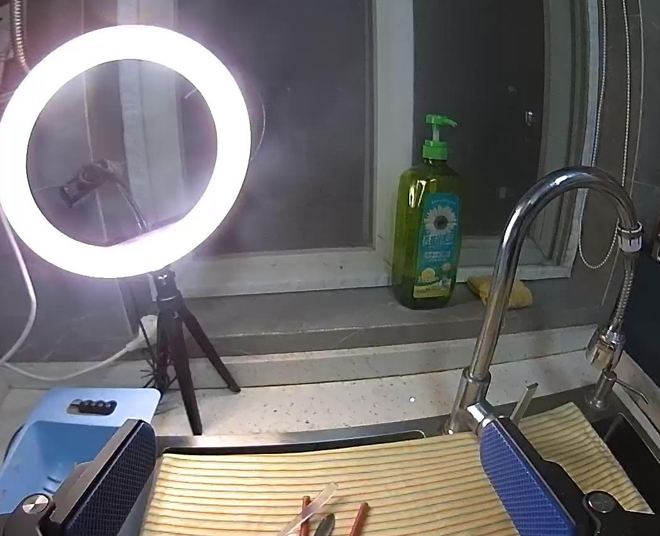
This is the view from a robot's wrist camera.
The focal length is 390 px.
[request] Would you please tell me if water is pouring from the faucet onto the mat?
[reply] No, there is no water pouring from the faucet onto the mat.
[request] Which one is deeper in the image, the tripod located at (175, 343) or the point at (222, 123)? Tell me briefly.
[reply] The tripod located at (175, 343) is farther.
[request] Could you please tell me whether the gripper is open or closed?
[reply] The gripper is open.
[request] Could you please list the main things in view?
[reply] Ring light, tripod, green pump bottle, faucet, striped mat, blue plastic container, yellow cloth or sponge, window
[request] Between the spot located at (45, 456) and the yellow striped mat located at (226, 493), what's the distance? Tell me briefly.
[reply] approx 9.9 in
